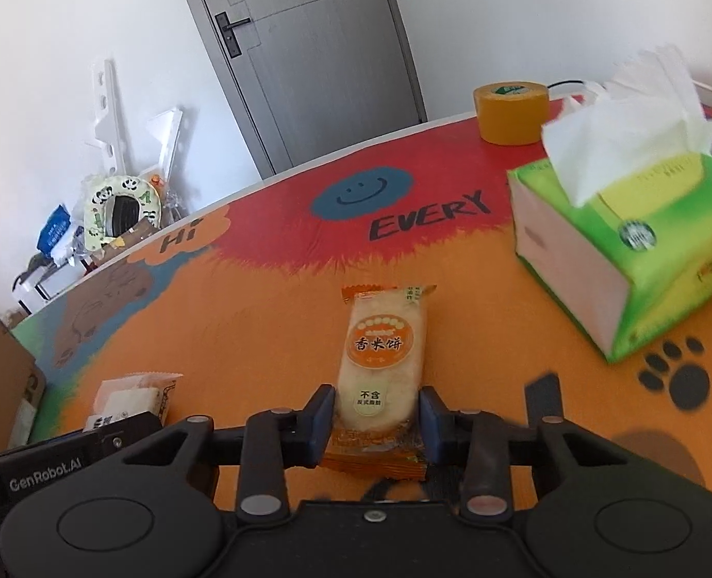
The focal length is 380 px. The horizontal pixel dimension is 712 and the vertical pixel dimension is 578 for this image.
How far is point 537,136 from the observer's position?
0.326 meters

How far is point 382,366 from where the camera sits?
14.1 centimetres

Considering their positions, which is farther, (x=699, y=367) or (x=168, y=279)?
(x=168, y=279)

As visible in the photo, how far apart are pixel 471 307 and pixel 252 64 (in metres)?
1.716

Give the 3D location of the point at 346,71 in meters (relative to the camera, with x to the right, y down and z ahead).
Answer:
(-0.053, -1.012, 1.588)

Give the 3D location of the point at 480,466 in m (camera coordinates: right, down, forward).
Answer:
(0.025, 0.035, 0.068)

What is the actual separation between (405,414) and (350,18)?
1824mm

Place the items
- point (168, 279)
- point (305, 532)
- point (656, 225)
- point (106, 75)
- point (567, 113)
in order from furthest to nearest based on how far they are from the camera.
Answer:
1. point (106, 75)
2. point (168, 279)
3. point (567, 113)
4. point (656, 225)
5. point (305, 532)

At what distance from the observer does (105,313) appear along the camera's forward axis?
0.341m

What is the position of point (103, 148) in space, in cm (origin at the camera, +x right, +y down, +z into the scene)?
(-117.5, -66.0, 141.9)

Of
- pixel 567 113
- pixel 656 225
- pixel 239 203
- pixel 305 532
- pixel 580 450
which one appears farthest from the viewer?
pixel 239 203

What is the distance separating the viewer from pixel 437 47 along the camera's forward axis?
1263mm

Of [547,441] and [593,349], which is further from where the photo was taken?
[593,349]

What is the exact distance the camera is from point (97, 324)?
329 millimetres

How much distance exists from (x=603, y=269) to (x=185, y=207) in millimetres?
1949

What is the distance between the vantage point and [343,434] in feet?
0.416

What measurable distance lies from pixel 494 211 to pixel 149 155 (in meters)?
1.814

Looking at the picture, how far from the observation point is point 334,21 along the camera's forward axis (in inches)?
56.36

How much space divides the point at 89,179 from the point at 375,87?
4.466 ft

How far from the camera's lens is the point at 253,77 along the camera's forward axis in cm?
151.2

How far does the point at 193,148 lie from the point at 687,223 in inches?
74.16

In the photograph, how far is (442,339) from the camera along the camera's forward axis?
0.193 metres

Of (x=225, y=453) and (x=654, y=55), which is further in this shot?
(x=654, y=55)
